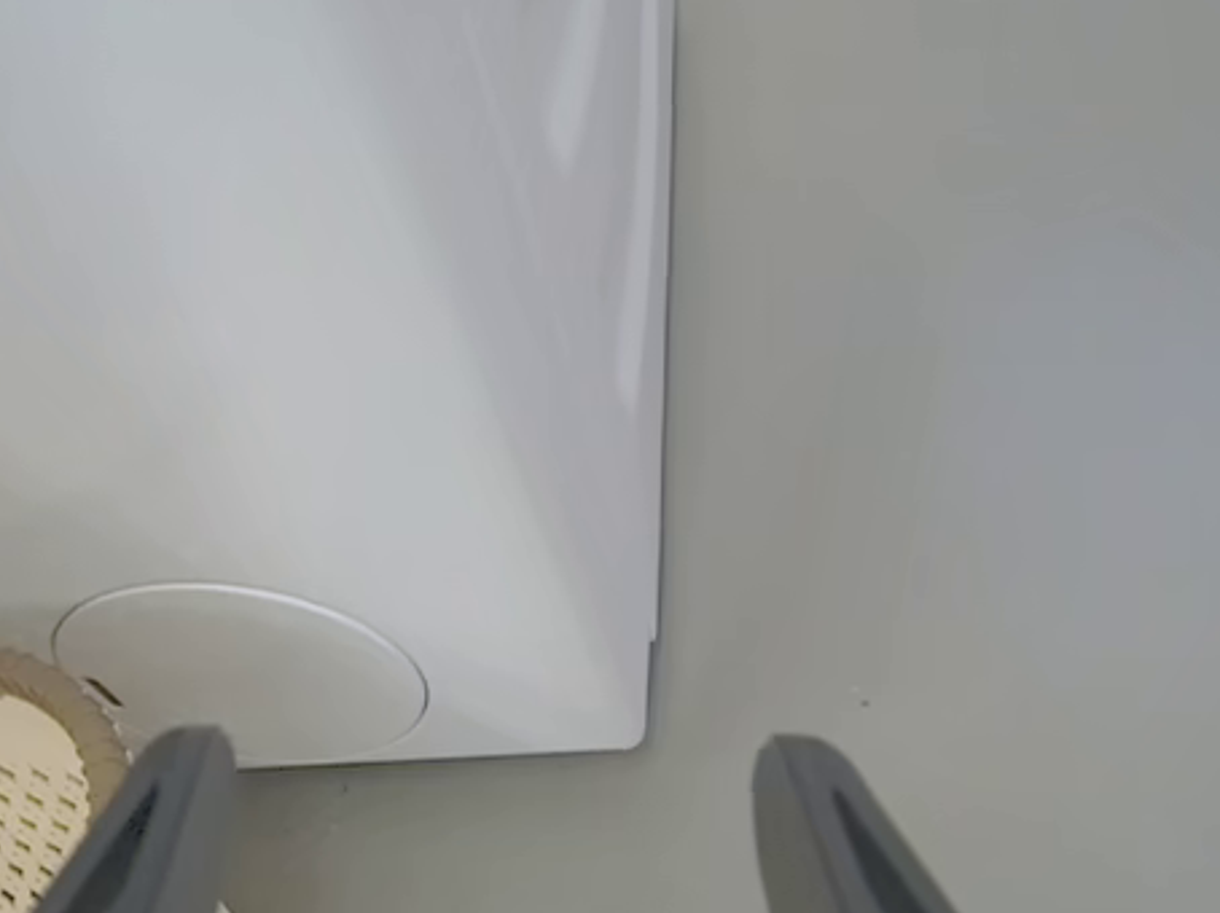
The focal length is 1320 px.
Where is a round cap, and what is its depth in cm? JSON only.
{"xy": [237, 669], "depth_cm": 38.1}
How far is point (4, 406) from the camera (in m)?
0.287
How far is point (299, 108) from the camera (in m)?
0.215
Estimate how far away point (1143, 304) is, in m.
0.457
